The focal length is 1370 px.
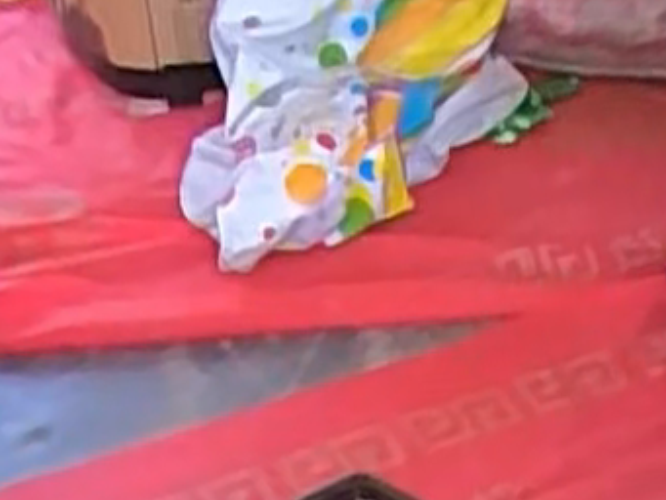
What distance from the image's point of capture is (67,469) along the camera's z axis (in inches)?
48.33

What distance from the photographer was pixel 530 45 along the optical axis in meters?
1.730

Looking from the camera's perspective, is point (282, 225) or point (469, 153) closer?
point (282, 225)

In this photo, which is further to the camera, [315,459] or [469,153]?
[469,153]

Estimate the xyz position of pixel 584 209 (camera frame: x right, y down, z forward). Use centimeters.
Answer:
(27.0, -4.2, 145.2)

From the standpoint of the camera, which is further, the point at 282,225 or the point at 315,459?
the point at 282,225

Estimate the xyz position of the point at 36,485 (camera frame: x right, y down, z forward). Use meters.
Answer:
(-0.244, 0.195, 1.211)

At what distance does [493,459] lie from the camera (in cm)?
119.1

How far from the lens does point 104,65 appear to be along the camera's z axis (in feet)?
6.274

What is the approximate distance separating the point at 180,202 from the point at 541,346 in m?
0.480

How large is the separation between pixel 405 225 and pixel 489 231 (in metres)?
0.090

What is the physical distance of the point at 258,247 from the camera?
1.414 meters

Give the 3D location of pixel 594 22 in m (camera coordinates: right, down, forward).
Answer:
(0.326, -0.285, 1.679)

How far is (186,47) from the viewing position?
73.42 inches

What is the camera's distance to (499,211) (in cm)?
148.3

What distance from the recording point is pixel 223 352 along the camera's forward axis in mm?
1362

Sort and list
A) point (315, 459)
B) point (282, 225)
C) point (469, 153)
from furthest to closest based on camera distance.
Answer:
1. point (469, 153)
2. point (282, 225)
3. point (315, 459)

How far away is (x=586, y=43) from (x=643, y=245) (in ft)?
1.278

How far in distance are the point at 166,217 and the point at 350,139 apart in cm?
24.5

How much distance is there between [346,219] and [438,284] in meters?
0.148

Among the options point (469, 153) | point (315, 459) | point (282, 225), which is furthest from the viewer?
point (469, 153)

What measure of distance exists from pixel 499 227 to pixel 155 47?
652 mm

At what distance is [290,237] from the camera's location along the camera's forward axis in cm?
141.3
